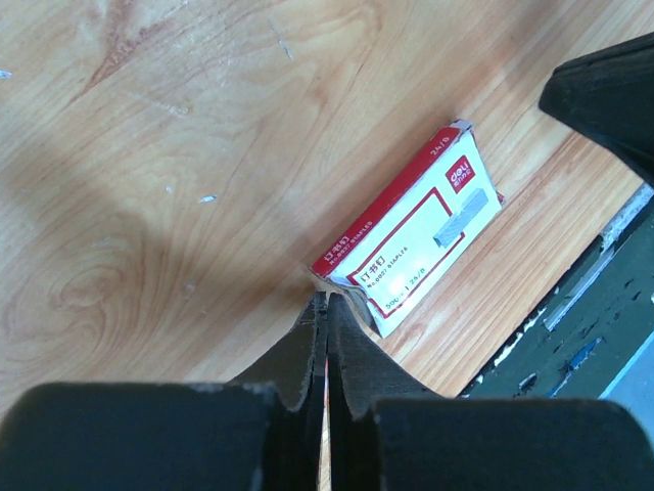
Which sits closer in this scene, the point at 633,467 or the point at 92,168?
the point at 633,467

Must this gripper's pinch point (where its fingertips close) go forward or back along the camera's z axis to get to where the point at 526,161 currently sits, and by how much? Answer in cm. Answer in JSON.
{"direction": "forward", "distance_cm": 3.3}

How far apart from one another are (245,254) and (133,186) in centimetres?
3.7

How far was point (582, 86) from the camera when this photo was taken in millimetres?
131

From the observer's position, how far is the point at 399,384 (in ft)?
0.25

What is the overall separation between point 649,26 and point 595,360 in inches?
7.27

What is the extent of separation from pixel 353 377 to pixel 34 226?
84mm

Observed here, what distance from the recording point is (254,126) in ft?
0.40

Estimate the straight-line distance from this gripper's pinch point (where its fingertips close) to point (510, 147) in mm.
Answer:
97

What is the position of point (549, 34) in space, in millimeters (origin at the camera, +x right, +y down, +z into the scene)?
(83, -79, 164)

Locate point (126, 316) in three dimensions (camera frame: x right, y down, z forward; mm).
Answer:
(-56, 20, 124)

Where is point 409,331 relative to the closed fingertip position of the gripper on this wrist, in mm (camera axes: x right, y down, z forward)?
(34, 17, 34)

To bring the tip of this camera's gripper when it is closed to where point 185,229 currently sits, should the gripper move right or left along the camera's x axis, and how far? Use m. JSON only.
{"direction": "left", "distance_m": 0.039}

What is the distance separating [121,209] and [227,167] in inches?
1.17

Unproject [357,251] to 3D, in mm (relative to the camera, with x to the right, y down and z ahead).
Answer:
(10, 2, 142)

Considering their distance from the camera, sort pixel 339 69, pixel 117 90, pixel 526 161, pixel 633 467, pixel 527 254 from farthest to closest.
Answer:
pixel 527 254
pixel 526 161
pixel 339 69
pixel 117 90
pixel 633 467

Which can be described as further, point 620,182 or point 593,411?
point 620,182

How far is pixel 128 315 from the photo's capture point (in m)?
0.12

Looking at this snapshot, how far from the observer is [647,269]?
261 mm

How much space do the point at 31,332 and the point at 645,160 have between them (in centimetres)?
18.3

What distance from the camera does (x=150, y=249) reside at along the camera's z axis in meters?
0.12

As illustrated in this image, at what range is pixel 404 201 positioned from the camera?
0.471 ft

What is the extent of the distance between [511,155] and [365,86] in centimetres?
7.6

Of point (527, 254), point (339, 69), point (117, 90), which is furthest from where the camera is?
point (527, 254)

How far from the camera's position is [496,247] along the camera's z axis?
0.19 meters

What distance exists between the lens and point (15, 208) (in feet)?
0.34
